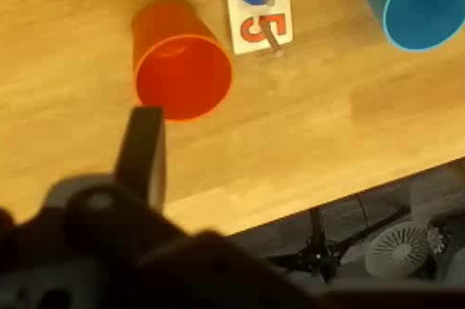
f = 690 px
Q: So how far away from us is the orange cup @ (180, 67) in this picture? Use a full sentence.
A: The photo places the orange cup @ (180, 67) at a depth of 59.5 centimetres.
